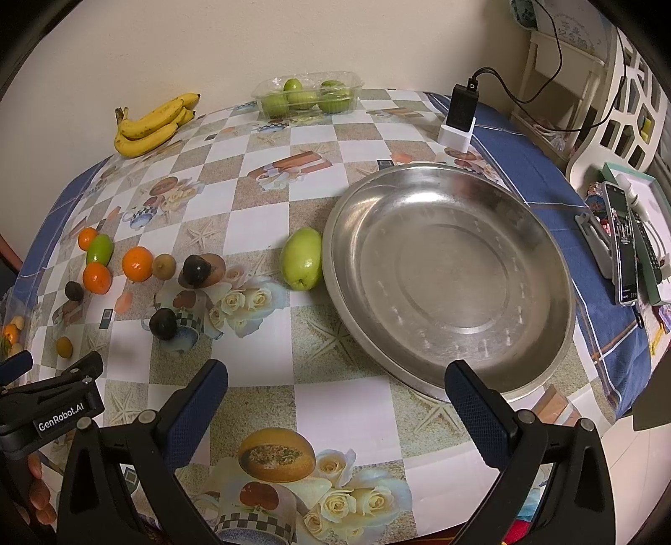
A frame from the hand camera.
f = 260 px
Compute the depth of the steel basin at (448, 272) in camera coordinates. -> 21.2cm
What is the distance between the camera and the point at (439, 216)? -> 24.4cm
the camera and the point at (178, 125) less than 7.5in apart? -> nope
